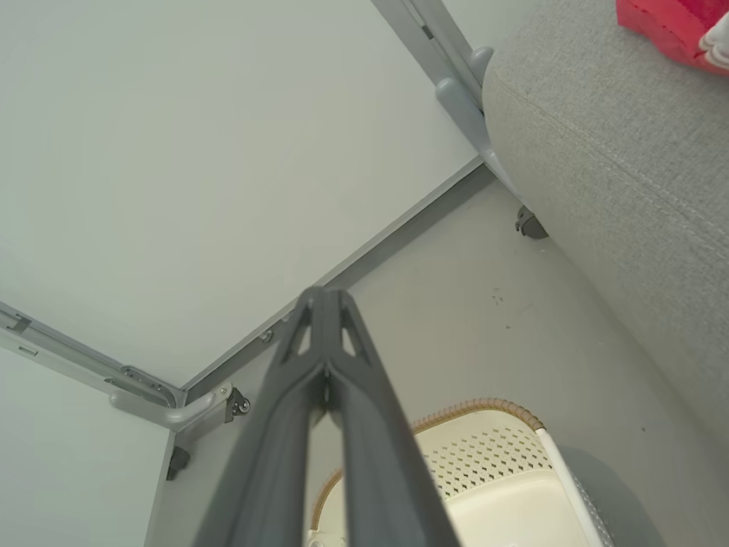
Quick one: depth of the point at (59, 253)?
Approximately 85.0cm
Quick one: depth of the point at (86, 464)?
Approximately 81.7cm
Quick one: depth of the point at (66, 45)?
Approximately 63.3cm
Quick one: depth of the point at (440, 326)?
Approximately 78.8cm
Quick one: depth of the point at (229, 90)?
Approximately 71.9cm
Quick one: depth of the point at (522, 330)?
Approximately 67.8cm
